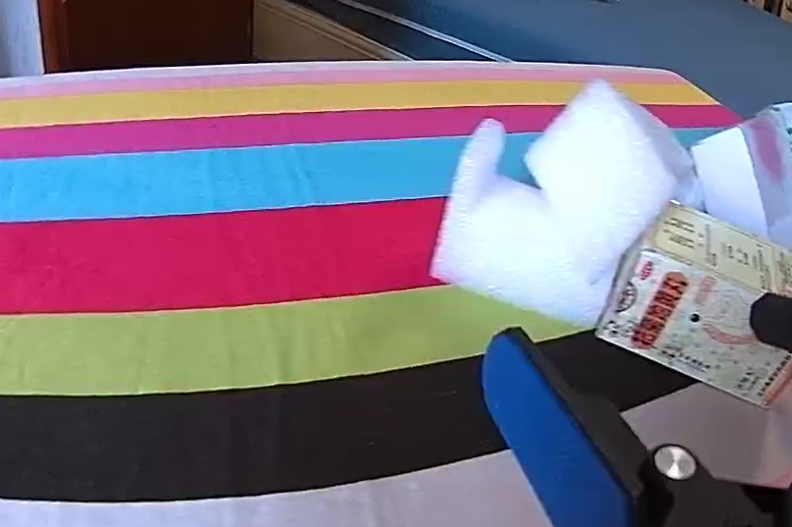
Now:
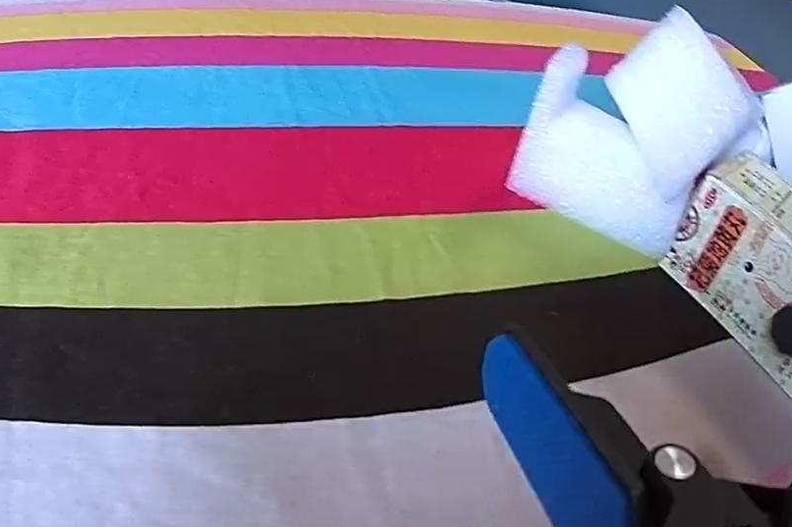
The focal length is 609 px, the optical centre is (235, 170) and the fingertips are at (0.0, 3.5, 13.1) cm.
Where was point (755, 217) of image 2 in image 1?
[695, 276]
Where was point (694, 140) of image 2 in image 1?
[616, 221]
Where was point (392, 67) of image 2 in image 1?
[317, 143]
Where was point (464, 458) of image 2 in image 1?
out of view
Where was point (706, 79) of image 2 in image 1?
[626, 156]
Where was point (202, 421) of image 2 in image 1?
[99, 498]
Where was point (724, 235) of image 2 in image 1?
[665, 298]
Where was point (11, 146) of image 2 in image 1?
out of view
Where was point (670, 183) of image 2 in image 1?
[594, 264]
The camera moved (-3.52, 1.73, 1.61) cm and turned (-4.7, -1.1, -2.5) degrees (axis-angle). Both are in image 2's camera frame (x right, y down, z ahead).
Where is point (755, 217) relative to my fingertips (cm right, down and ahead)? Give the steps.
In image 1: (695, 276)
Lens distortion: too large to triangulate
Estimated depth ≈ 16.7 cm
Right of the camera ≈ 19.7 cm
Down from the camera ≈ 1.8 cm
Offset = (right, down, depth) − fingertips = (19.7, 1.8, 16.7) − (0.0, 3.5, 13.1) = (19.7, -1.7, 3.6) cm
Between the fingers? no
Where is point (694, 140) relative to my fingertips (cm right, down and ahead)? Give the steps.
In image 1: (616, 221)
Lens distortion: too large to triangulate
Estimated depth ≈ 18.6 cm
Right of the camera ≈ 17.8 cm
Down from the camera ≈ -1.1 cm
Offset = (right, down, depth) − fingertips = (17.8, -1.1, 18.6) − (0.0, 3.5, 13.1) = (17.8, -4.6, 5.5) cm
Between the fingers? no
